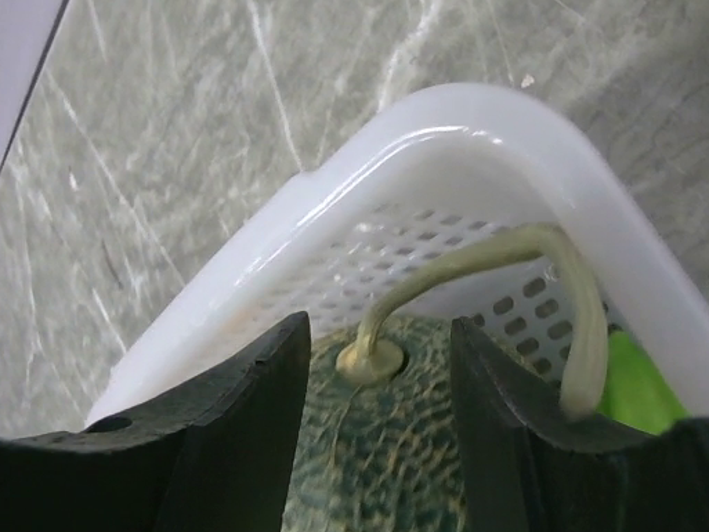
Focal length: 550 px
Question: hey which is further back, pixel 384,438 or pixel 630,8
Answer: pixel 630,8

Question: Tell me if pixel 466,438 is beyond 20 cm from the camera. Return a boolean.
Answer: false

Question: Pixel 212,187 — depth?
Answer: roughly 33.9 cm

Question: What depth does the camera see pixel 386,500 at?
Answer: roughly 13.3 cm

